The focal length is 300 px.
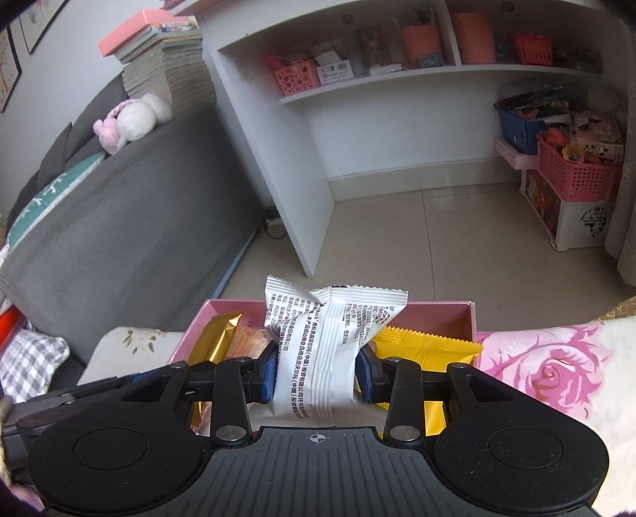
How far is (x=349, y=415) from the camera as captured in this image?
0.337ft

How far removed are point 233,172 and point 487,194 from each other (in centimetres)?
85.0

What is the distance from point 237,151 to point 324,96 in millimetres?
346

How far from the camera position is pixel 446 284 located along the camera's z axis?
0.664m

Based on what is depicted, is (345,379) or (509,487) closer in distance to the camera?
(509,487)

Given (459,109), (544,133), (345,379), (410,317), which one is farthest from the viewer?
(459,109)

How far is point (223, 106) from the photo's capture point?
82.9 cm

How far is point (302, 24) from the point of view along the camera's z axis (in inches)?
24.88

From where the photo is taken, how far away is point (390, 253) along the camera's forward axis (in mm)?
803

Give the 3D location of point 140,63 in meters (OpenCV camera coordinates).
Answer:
(-0.494, -0.584, 0.552)

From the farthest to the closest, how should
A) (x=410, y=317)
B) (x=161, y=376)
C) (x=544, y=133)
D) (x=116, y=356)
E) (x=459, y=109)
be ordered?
(x=459, y=109) → (x=544, y=133) → (x=116, y=356) → (x=410, y=317) → (x=161, y=376)

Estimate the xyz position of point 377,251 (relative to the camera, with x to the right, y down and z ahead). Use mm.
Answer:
(166, -65, 822)

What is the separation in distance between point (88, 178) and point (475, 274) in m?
0.904

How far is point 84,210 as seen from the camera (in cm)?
42.8

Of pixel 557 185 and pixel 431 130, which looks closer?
pixel 557 185

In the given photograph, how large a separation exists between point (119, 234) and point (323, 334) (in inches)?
22.92

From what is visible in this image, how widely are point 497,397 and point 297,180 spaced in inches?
30.05

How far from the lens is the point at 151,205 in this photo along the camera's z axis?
1.942 feet

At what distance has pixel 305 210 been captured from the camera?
0.811m

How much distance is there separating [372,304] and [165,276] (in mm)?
636

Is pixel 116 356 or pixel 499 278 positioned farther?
pixel 499 278

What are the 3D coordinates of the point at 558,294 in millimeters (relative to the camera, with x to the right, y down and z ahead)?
(561, 45, 528)

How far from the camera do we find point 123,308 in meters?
0.517
